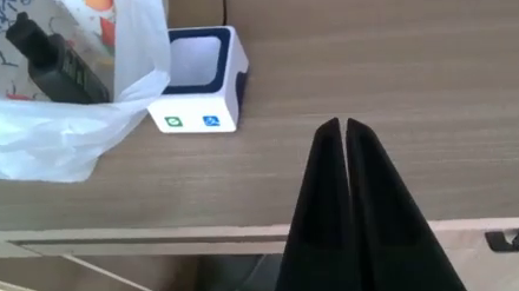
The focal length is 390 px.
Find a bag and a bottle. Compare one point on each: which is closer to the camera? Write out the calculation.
Bag: pixel (35, 140), depth ≈ 34.9 cm
Bottle: pixel (63, 75), depth ≈ 40.8 cm
Comparison: 34.9 < 40.8
Closer: bag
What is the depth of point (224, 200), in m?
0.398
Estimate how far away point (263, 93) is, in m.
0.471
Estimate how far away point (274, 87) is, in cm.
47.4
